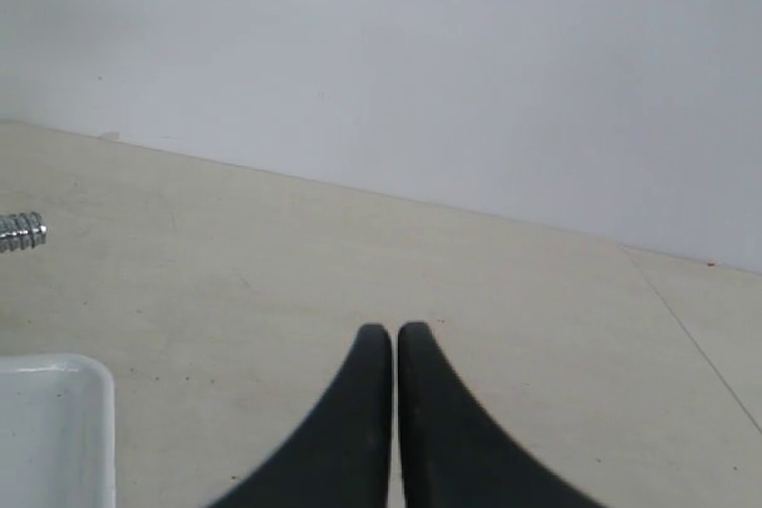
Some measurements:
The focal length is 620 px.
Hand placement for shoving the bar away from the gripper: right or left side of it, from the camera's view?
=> right
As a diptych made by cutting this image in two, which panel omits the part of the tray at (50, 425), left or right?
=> right
